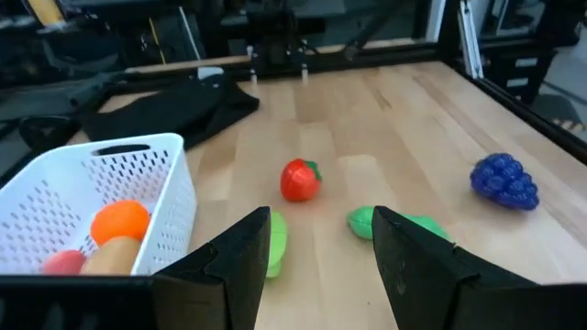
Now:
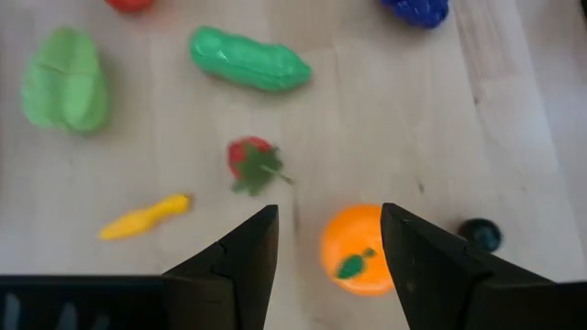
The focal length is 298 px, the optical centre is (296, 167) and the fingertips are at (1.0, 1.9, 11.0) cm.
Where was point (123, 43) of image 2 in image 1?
[292, 222]
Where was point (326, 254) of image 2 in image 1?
out of view
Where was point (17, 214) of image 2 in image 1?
out of view
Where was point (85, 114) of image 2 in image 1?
[278, 261]
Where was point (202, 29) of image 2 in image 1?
[363, 207]
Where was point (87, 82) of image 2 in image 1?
[285, 238]
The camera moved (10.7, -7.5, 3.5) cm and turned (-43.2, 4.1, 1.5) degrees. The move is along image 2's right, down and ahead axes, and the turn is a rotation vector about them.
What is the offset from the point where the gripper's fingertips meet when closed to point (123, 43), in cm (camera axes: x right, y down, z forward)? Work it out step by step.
Same point in image 1: (292, 222)
Lens distortion: small
Corrected for the turn = (292, 222) rotated by (43.2, -4.1, -1.5) degrees = (265, -25)
Disparity in x = 265 - 123 = 142 px
Pixels from centre = 265 - 296 = -31 px
Depth = (focal length * move right - pixels from centre * move ahead) / disparity = (298 * 10.7 - (-31) * 3.5) / 142 = (3188.6 - (-108.5)) / 142 = 3297.1 / 142 = 23.2 cm
Right of the camera ≈ -13.6 cm
Down from the camera ≈ -9.8 cm
From the fingertips = (right, down, depth) - fingertips = (-13.6, -9.8, 23.2) - (1.0, 1.9, 11.0) = (-14.6, -11.7, 12.2) cm
Is that point where the fingertips would close? no
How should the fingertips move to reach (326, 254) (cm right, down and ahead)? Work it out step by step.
Same point in image 1: out of view, so can't triangulate
Depth ≈ 17.0 cm
Right of the camera = (x - centre x) * depth / focal length = (326 - 296) * 17.0 / 298 = 1.7 cm
Down from the camera = (y - centre y) * depth / focal length = (254 - 167) * 17.0 / 298 = 5.0 cm
From the fingertips = (right, down, depth) - fingertips = (1.7, 5.0, 17.0) - (1.0, 1.9, 11.0) = (0.7, 3.1, 6.0) cm
Is that point where the fingertips would close? no
